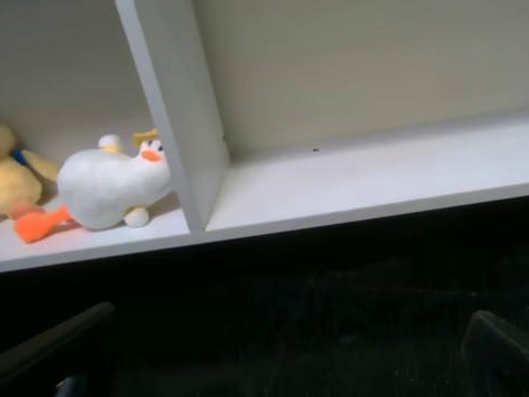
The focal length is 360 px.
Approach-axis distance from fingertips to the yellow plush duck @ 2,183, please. 27.3 centimetres
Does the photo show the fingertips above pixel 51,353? yes
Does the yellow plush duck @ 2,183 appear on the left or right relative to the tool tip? left
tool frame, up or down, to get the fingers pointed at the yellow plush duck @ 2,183 down
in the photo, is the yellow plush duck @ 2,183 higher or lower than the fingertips higher
